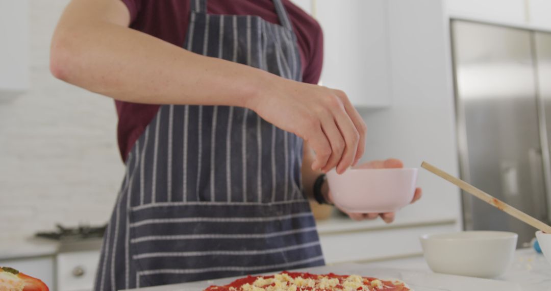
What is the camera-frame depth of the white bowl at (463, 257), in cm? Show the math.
Edges: (423, 254), (514, 254)
Real size across the line of sight ≈ 13.7 cm
Size in the image = 514 − 423 = 91 px
Focal length ≈ 530 px
Depth = focal length × real size ÷ size in the image = 530 × 13.7 ÷ 91 = 79.8 cm
